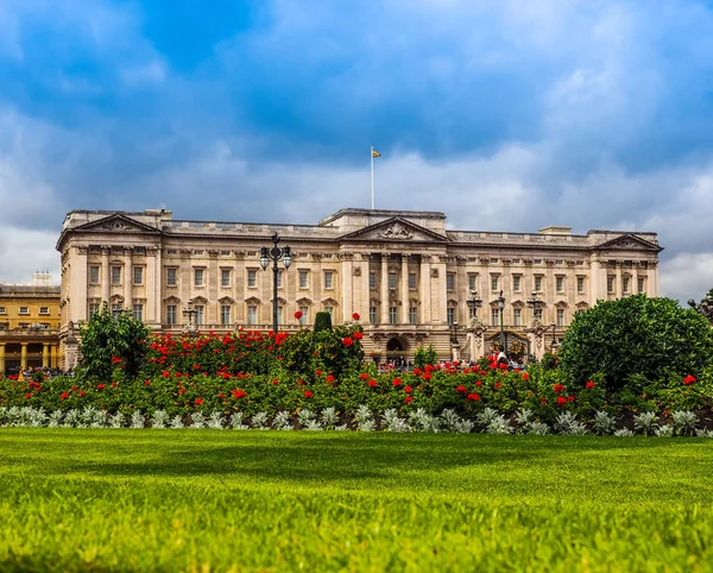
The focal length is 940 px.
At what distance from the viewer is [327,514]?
610 cm

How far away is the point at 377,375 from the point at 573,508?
12.8 metres

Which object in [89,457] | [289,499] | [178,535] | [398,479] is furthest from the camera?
[89,457]

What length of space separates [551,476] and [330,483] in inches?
97.2

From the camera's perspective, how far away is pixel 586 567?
4.66 metres

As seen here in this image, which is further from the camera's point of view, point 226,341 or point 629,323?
point 226,341

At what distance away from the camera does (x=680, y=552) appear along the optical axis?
491 cm

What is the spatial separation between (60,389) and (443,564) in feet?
61.0

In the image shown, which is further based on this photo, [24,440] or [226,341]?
[226,341]

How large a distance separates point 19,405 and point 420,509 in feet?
55.2

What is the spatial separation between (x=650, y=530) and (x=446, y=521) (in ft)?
4.00

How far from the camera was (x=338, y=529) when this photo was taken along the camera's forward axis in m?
5.59

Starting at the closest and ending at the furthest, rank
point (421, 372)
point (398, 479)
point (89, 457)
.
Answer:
1. point (398, 479)
2. point (89, 457)
3. point (421, 372)

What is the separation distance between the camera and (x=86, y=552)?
504 centimetres

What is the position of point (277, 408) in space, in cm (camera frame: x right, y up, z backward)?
(-159, -246, -1903)

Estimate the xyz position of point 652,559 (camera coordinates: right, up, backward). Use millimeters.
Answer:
(1508, -1387, -4801)

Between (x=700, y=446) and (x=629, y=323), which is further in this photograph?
(x=629, y=323)

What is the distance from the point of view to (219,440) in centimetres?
1507

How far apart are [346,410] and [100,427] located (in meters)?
5.17

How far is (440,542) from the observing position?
524cm

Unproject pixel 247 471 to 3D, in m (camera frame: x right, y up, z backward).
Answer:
(-1.24, -2.11, -10.76)

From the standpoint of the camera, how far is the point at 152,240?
7750 centimetres

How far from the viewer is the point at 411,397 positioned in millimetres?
17766
